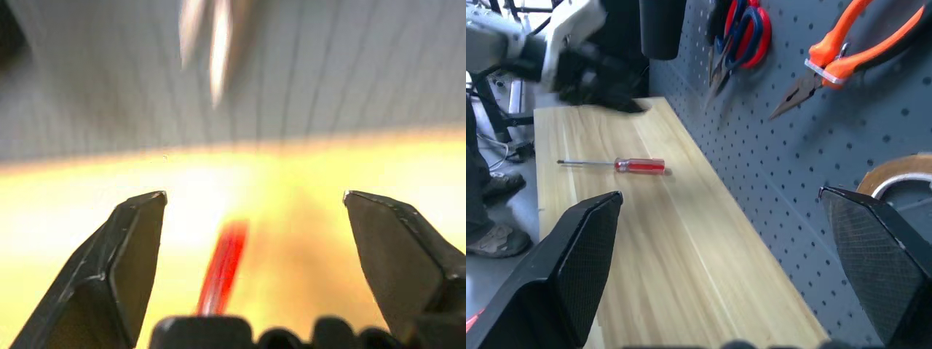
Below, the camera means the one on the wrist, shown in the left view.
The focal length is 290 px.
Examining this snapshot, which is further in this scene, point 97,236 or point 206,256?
point 206,256

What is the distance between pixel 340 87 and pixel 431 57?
66mm

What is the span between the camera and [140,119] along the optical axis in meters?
0.25

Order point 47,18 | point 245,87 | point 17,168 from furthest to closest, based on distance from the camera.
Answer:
point 17,168 → point 245,87 → point 47,18

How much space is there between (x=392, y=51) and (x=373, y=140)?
0.10 meters

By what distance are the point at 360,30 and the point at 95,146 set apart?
242 mm

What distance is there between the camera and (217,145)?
276 millimetres

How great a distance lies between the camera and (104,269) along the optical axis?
0.06 meters

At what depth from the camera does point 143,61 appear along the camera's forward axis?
0.20 metres

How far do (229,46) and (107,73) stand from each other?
92 millimetres

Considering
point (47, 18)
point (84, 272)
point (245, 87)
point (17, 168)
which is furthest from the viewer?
point (17, 168)

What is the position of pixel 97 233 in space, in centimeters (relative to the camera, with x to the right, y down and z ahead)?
(-3.4, 1.4, 7.1)

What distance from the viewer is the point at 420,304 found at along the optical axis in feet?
0.22

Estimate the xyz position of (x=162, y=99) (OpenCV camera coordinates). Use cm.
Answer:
(-5.7, -6.2, 23.0)

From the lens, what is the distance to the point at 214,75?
0.701ft

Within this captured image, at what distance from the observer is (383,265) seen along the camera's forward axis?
0.08 m

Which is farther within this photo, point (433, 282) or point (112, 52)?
point (112, 52)

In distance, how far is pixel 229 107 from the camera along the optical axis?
24.1 centimetres

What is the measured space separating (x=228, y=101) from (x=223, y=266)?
0.441 ft

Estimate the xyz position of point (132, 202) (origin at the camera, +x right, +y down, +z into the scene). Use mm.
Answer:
(-30, 8, 84)

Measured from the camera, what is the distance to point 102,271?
6.0 cm

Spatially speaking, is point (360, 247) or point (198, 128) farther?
point (198, 128)

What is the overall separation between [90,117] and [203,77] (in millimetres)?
106
